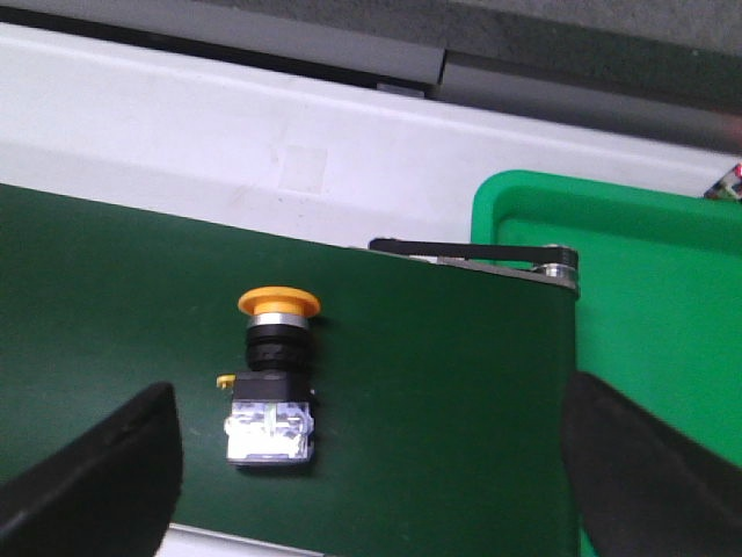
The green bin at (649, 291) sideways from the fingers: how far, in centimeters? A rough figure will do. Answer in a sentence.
Lining my fingers up with the green bin at (649, 291) takes a sideways move of 19 centimeters to the right.
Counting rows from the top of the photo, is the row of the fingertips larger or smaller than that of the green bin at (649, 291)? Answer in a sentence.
The row number is larger for the fingertips.
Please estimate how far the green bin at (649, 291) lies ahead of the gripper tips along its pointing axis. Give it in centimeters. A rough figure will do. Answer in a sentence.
In the gripper's forward direction, the gap from the tips to the green bin at (649, 291) measures 26 centimeters.
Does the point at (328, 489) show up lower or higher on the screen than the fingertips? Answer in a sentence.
In the shot, the point at (328, 489) appears lower than the fingertips.
